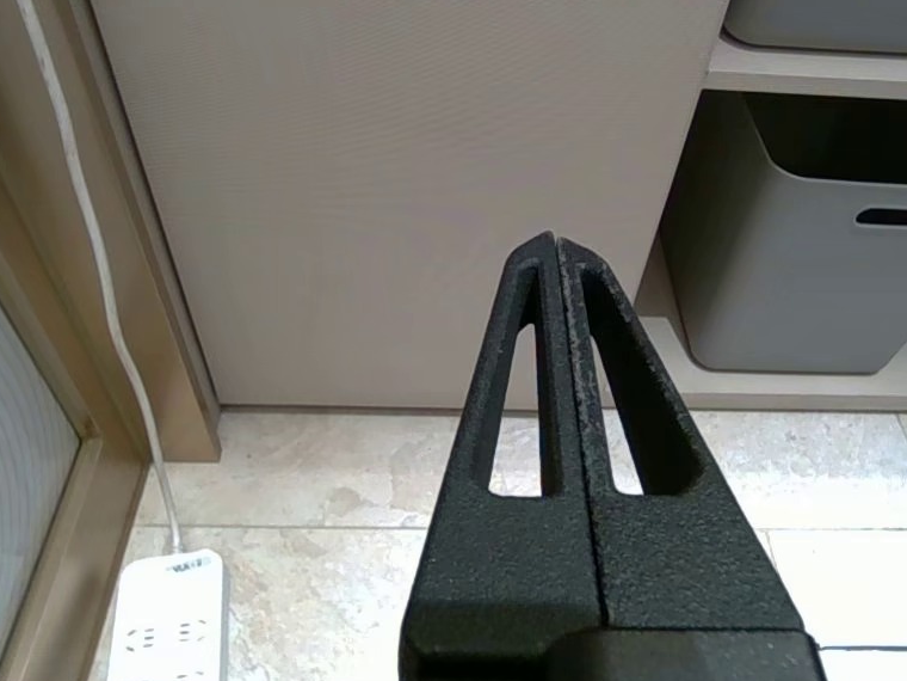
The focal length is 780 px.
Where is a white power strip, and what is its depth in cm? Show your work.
Pixel: (167, 662)
Edge pixels: (115, 621), (224, 623)
Apparent span = √((224 − 115)² + (623 − 621)²) = 109 px
True span ≈ 9.7 cm
Depth = focal length × true span / apparent span = 780 × 9.7 / 109 = 69.4 cm
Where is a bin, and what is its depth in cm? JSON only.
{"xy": [846, 198], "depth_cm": 66.6}
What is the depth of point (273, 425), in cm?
84.6
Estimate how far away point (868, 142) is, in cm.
92.4
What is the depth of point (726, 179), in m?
0.759
